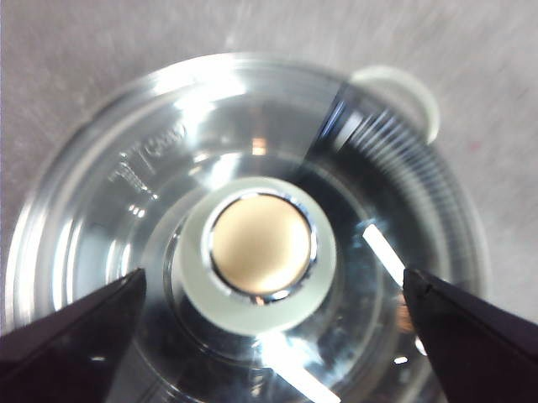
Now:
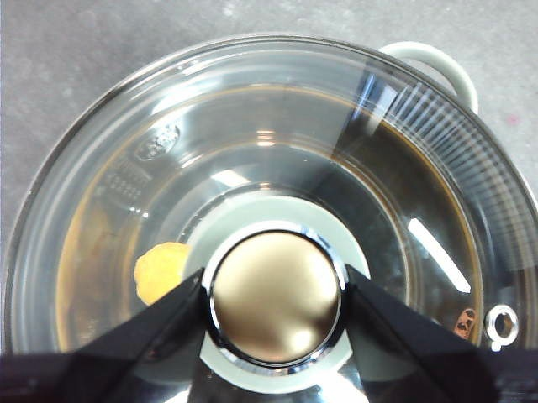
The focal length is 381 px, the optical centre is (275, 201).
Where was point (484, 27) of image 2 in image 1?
[449, 68]
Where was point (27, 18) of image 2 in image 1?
[49, 35]
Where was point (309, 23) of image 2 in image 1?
[299, 55]
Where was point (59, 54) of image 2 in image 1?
[76, 68]
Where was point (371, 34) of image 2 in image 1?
[353, 68]
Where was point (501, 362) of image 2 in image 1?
on the gripper
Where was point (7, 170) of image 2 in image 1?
[17, 165]
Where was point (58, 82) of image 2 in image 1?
[73, 92]
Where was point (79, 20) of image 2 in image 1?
[97, 40]
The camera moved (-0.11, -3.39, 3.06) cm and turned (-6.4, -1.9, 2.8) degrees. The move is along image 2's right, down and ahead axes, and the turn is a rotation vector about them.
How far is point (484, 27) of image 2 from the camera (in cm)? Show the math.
Same point in image 1: (449, 68)
Lens distortion: small
Corrected for the turn = (449, 68) rotated by (6.4, 1.9, -2.8) degrees = (465, 6)
Disparity in y = 6 - 27 = -21 px
Pixels from centre = 6 - 201 = -195 px
Depth = (focal length * move down - pixels from centre * move ahead) / disparity = (381 * (-3.39) - (-195) * 3.06) / (-21) = (-1291.59 - (-596.7)) / (-21) = -694.89 / (-21) = 33.1 cm
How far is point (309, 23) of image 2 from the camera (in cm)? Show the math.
Same point in image 1: (299, 55)
Lens distortion: small
Corrected for the turn = (299, 55) rotated by (6.4, 1.9, -2.8) degrees = (305, 2)
Disparity in y = 2 - 23 = -21 px
Pixels from centre = 2 - 201 = -199 px
Depth = (focal length * move down - pixels from centre * move ahead) / disparity = (381 * (-3.39) - (-199) * 3.06) / (-21) = (-1291.59 - (-608.94)) / (-21) = -682.65 / (-21) = 32.5 cm
